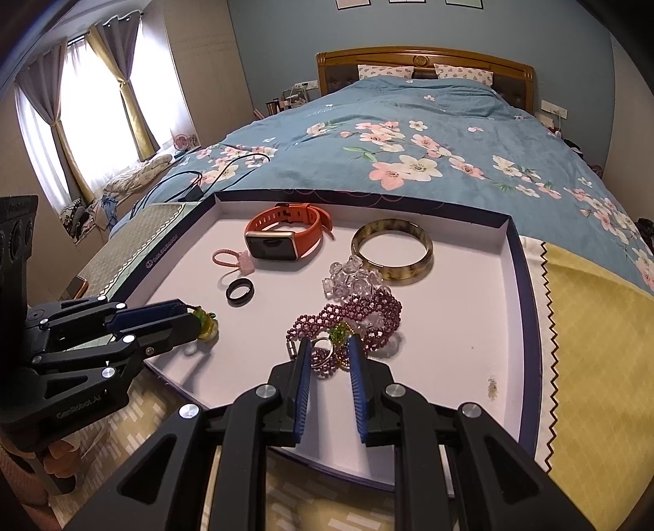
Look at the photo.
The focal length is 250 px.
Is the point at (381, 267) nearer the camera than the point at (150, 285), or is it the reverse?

The closer one is the point at (381, 267).

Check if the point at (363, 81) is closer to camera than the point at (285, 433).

Nope

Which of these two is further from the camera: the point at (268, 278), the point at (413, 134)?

The point at (413, 134), by depth.

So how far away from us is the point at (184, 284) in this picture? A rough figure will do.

Approximately 8 inches.

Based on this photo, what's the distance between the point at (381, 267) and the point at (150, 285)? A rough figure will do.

Best guess: 8 inches.

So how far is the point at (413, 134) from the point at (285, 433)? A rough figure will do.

Around 29 inches, point to point.

